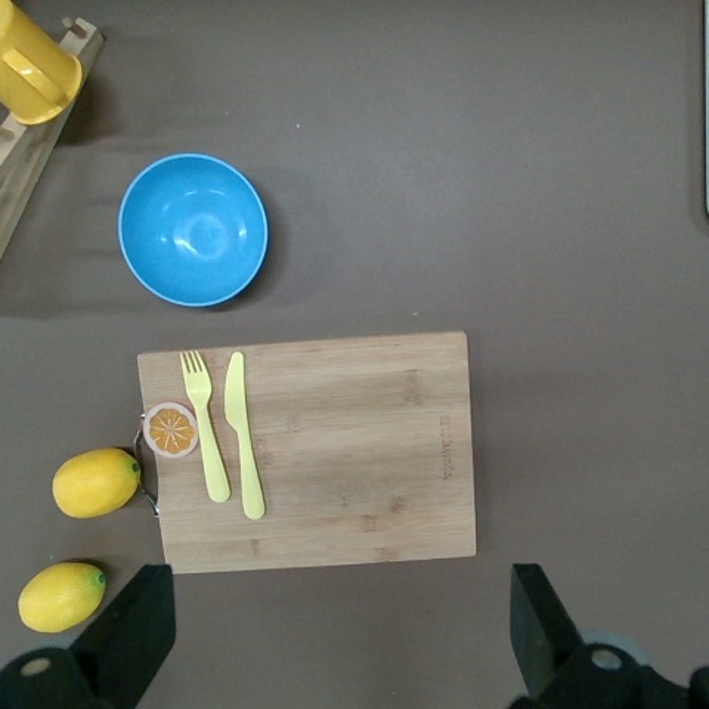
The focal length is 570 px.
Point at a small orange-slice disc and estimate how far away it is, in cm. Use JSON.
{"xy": [170, 427], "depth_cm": 57.7}
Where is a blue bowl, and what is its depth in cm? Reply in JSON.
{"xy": [192, 220], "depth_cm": 55.3}
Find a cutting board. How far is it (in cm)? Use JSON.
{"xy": [361, 420], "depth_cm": 58.0}
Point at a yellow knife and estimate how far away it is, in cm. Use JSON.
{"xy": [235, 399], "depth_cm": 57.3}
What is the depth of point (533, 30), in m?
0.54
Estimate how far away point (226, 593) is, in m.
0.62
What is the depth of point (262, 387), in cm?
57.5
